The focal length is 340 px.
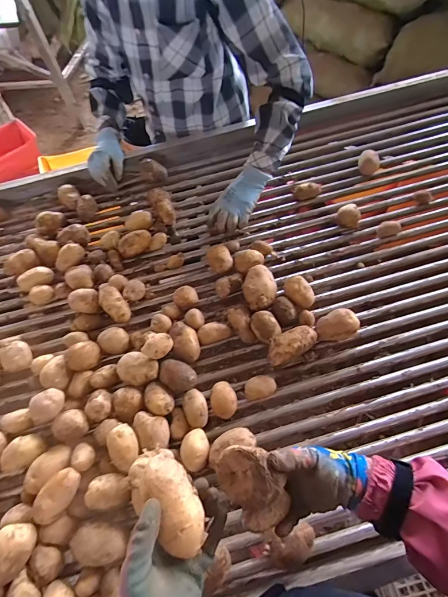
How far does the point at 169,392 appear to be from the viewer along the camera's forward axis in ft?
2.077

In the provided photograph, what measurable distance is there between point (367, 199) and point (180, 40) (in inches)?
23.04

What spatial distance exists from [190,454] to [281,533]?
0.608ft

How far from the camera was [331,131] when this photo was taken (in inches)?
40.89

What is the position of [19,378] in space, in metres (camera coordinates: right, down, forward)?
(-0.438, 0.170, 0.726)

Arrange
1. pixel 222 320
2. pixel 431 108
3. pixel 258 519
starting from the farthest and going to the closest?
pixel 431 108, pixel 222 320, pixel 258 519

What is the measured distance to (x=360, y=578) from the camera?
45.2cm

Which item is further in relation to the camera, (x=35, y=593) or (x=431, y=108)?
(x=431, y=108)

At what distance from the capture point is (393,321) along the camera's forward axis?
2.375 ft

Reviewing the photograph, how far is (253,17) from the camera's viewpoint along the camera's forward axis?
2.251ft

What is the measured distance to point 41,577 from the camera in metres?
0.504

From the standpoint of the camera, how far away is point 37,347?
71.0cm

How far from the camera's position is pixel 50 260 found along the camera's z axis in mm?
825

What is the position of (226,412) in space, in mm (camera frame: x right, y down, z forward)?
(4, 202, 603)

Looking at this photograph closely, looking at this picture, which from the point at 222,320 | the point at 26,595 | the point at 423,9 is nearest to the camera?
the point at 26,595

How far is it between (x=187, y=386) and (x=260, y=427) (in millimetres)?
154

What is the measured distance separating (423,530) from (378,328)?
0.417 metres

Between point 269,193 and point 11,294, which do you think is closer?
point 11,294

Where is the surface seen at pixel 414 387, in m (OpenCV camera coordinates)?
(0.356, 0.167, 0.633)

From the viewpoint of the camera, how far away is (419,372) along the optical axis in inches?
25.33

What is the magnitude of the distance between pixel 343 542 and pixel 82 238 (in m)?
0.803

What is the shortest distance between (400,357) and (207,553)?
1.597 feet
